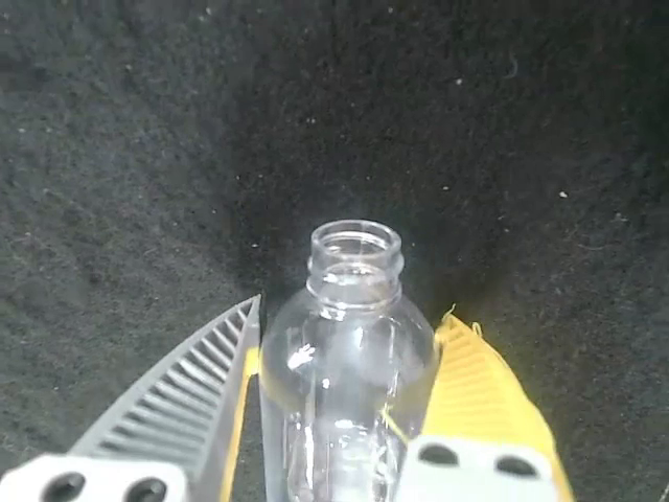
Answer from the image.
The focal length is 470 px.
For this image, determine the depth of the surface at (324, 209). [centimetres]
11.9 centimetres.
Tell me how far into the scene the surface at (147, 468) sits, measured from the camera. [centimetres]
7.3 centimetres.
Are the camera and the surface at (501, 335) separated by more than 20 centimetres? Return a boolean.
False
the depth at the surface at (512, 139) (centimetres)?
11.1 centimetres.
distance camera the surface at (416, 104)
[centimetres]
10.8 centimetres.
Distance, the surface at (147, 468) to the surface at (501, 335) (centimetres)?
9.7 centimetres.
